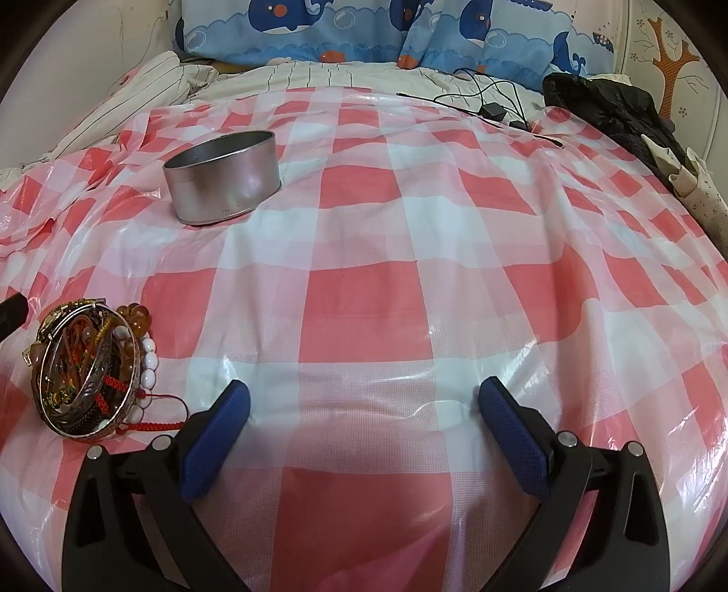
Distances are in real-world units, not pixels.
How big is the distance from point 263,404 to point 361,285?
2.88 inches

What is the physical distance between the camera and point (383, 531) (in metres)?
0.07

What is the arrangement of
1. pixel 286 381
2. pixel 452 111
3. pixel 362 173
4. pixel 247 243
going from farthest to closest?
pixel 452 111
pixel 362 173
pixel 247 243
pixel 286 381

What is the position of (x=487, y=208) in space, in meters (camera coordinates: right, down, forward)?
(0.088, -0.070, 0.180)

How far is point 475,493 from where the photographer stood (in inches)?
3.10

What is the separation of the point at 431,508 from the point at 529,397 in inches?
2.48

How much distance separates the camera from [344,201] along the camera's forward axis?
7.14 inches

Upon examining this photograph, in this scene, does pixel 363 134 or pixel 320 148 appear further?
pixel 363 134

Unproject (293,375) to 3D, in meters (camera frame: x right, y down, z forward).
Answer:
(-0.030, 0.029, 0.110)

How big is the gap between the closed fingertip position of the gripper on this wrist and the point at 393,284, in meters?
0.05

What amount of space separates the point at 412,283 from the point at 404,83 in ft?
2.27

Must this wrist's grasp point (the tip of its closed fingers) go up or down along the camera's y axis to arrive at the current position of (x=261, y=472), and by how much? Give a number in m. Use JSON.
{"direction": "down", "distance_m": 0.023}

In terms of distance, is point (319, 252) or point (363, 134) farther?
point (363, 134)

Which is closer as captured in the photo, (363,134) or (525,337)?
(525,337)

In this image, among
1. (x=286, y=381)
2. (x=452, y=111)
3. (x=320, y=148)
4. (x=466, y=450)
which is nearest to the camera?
(x=466, y=450)

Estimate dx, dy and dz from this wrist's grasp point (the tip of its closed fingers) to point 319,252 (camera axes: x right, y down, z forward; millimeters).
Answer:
(-27, -67, 25)

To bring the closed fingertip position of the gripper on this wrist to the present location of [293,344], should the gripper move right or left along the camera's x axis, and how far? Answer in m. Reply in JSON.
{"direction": "left", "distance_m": 0.033}

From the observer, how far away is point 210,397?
3.93 inches

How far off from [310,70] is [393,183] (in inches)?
29.24

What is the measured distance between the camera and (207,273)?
0.467 ft

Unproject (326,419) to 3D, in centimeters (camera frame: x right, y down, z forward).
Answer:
(-1.4, 4.3, 9.9)

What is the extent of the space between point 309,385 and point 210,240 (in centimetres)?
12.0

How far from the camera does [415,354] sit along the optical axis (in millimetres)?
117

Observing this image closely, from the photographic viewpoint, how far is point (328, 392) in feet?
0.35

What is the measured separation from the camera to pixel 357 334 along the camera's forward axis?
12.3 centimetres

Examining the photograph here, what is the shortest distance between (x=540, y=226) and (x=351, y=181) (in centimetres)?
14.6

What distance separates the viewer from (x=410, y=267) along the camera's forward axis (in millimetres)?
145
